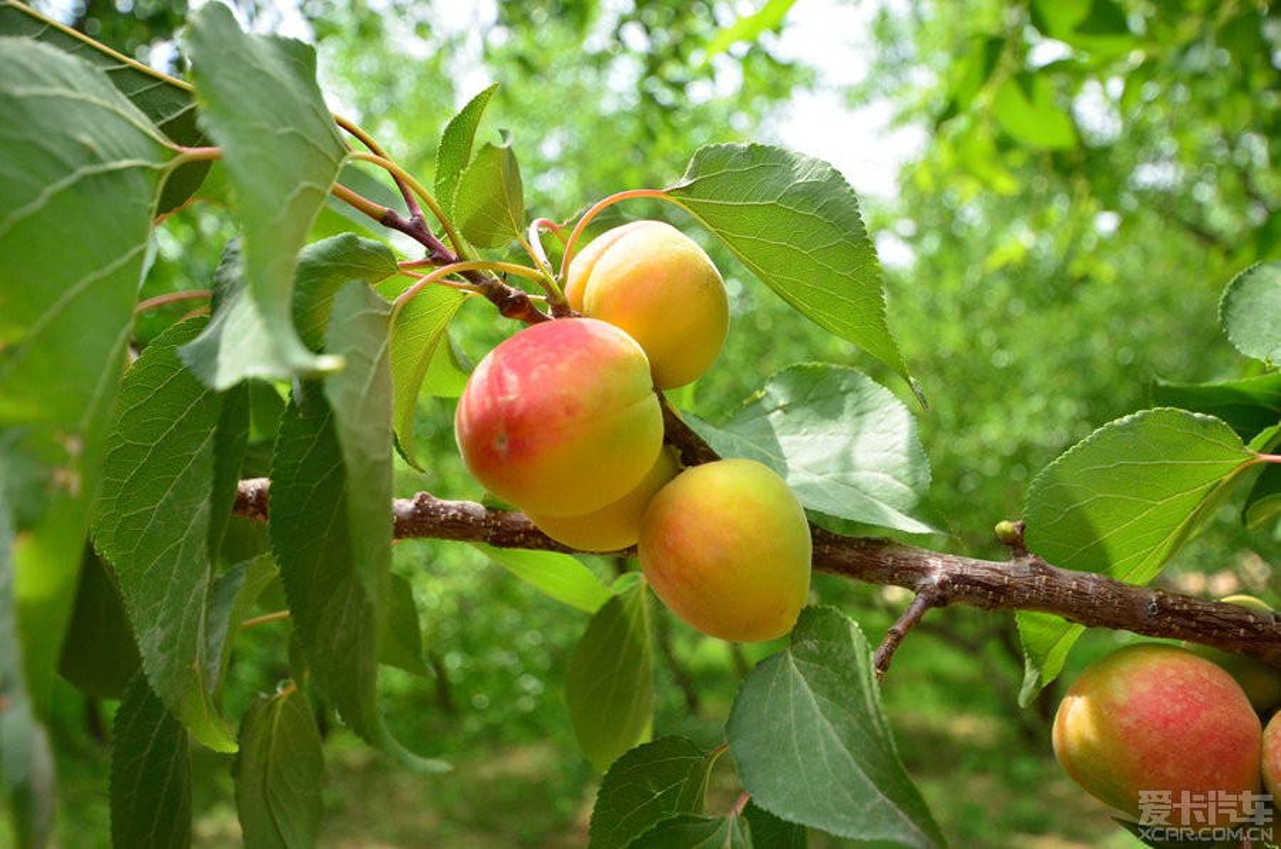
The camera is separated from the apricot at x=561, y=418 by 11.9 inches.
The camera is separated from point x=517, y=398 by 11.9 inches.
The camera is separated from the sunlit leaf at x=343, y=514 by 11.3 inches.
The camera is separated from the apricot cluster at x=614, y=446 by 12.1 inches.
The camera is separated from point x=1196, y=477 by 13.8 inches.
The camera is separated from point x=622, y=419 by 12.1 inches.
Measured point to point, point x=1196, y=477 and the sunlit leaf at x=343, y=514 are 8.3 inches apart.
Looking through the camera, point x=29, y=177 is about 9.3 inches away.
